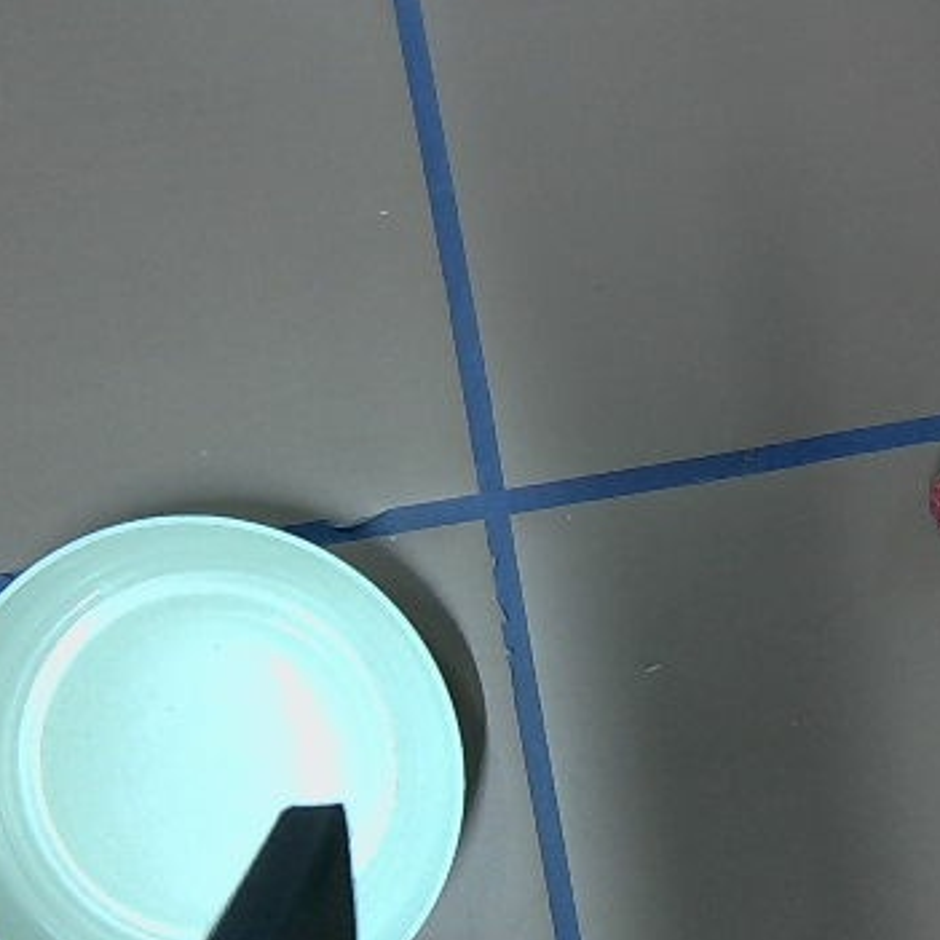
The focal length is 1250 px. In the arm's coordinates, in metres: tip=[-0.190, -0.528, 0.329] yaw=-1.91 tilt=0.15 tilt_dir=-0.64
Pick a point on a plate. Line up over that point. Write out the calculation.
Plate: pixel (180, 678)
Spot straight below the gripper: (648, 581)
Offset right in the image ≈ -0.173 m
Offset up in the image ≈ -0.032 m
Image right, in the arm's axes = (cos(yaw), sin(yaw)) = (cos(-1.91), sin(-1.91)) = (-0.333, -0.943)
Image up, in the arm's axes = (-sin(yaw), cos(yaw)) = (0.943, -0.333)
Move = offset right × image right + offset up × image up = -0.173 × (-0.333, -0.943) + (-0.032) × (0.943, -0.333) = (0.027, 0.174) m
New position = tip + move = (-0.190, -0.528) + (0.027, 0.174) = (-0.163, -0.354) m
Length of the move = √(0.027² + 0.174²) = 0.176 m
Lined up already (within 0.02 m)? 0.176 ≥ 0.02, so no
